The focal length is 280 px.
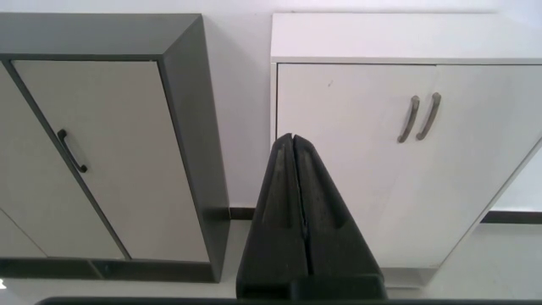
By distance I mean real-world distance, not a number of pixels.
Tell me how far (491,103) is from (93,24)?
2.287 feet

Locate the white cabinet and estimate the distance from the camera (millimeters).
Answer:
[381, 152], 490 millimeters

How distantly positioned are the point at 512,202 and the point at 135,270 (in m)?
1.28

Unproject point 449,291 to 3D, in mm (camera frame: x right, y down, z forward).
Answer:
(547, 415, 850)

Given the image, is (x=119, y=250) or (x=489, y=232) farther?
(x=489, y=232)

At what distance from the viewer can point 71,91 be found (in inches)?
17.03

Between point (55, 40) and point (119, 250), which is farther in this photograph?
point (119, 250)

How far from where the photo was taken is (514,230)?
97.7 cm

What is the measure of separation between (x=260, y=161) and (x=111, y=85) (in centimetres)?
49.4

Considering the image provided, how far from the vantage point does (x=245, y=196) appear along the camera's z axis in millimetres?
958

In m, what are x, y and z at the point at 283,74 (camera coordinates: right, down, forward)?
(0.018, -0.116, 0.398)

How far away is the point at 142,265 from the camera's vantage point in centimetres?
81.2

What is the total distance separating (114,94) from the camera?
0.43 m

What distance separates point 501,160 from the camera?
49.8cm

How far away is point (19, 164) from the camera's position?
546 mm

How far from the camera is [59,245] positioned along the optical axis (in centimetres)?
74.0

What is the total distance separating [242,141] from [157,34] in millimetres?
385

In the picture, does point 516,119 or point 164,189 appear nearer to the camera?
point 516,119
